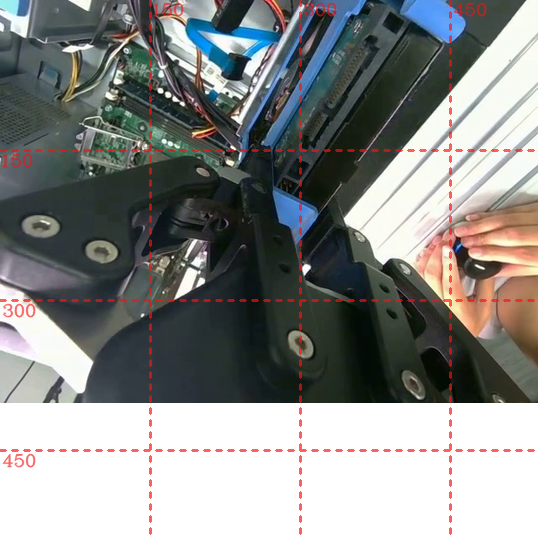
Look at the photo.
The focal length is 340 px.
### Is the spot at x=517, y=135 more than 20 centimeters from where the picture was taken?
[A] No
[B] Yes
B

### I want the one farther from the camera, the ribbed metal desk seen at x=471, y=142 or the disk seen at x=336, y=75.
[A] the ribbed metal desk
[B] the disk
A

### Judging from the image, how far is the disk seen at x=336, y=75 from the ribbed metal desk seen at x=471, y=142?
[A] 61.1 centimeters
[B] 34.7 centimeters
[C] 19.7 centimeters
B

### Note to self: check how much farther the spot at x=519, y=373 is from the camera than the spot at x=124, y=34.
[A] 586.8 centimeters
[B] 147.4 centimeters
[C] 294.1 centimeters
B

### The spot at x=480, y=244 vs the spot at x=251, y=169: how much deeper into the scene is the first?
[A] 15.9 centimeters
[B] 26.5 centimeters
B

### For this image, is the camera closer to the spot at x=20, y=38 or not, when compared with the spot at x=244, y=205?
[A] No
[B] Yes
A

